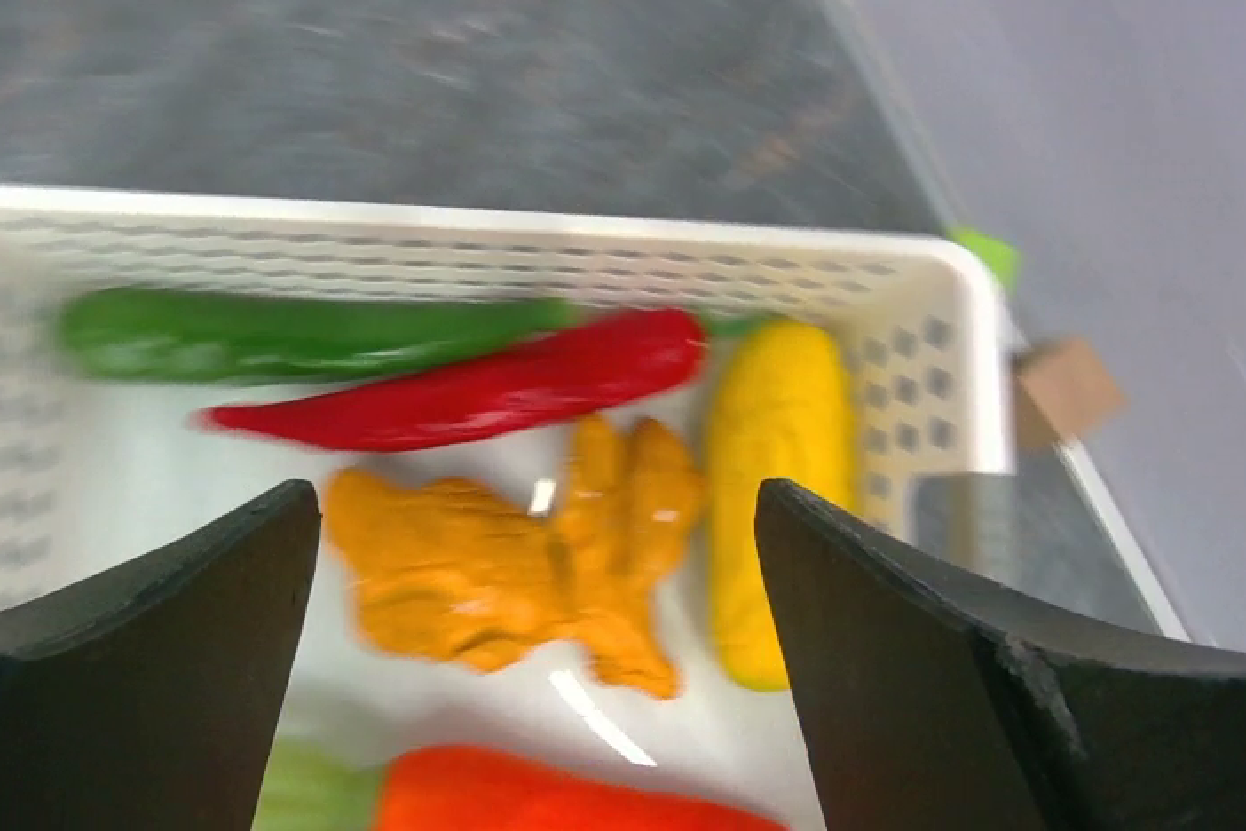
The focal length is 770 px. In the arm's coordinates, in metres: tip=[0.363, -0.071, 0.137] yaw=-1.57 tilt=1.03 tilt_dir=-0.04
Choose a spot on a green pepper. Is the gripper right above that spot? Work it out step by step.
Green pepper: pixel (137, 334)
Spot straight below the gripper: (515, 504)
Error right in the image ≈ -0.122 m
Error up in the image ≈ 0.053 m
Image right, in the arm's axes = (cos(yaw), sin(yaw)) = (cos(-1.57), sin(-1.57)) = (0.001, -1.000)
Image up, in the arm's axes = (-sin(yaw), cos(yaw)) = (1.000, 0.001)
Move = error right × image right + error up × image up = -0.122 × (0.001, -1.000) + 0.053 × (1.000, 0.001) = (0.053, 0.122) m
Target = tip + move = (0.363, -0.071) + (0.053, 0.122) = (0.416, 0.051) m
Distance to move = √(0.053² + 0.122²) = 0.133 m
Lined up (within 0.02 m)? 0.133 ≥ 0.02, so no
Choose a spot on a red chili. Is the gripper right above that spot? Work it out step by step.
Red chili: pixel (629, 356)
Spot straight below the gripper: (515, 504)
Error right in the image ≈ 0.036 m
Error up in the image ≈ 0.048 m
Image right, in the arm's axes = (cos(yaw), sin(yaw)) = (cos(-1.57), sin(-1.57)) = (0.001, -1.000)
Image up, in the arm's axes = (-sin(yaw), cos(yaw)) = (1.000, 0.001)
Move = error right × image right + error up × image up = 0.036 × (0.001, -1.000) + 0.048 × (1.000, 0.001) = (0.048, -0.036) m
Target = tip + move = (0.363, -0.071) + (0.048, -0.036) = (0.411, -0.107) m
Distance to move = √(0.048² + (-0.036)²) = 0.060 m
Lined up (within 0.02 m)? 0.060 ≥ 0.02, so no
